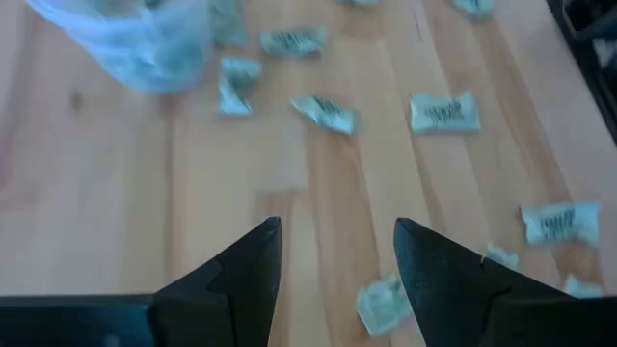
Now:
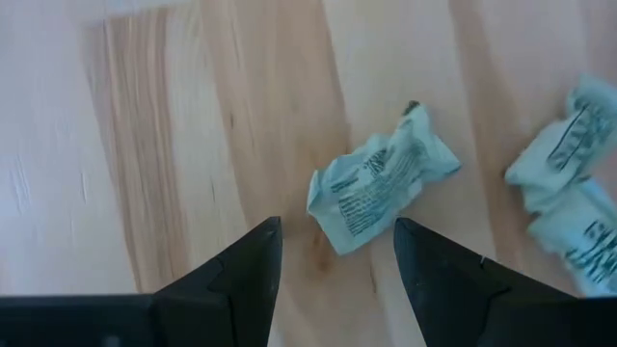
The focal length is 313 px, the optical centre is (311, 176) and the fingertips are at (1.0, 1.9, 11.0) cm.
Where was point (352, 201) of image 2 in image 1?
[381, 309]
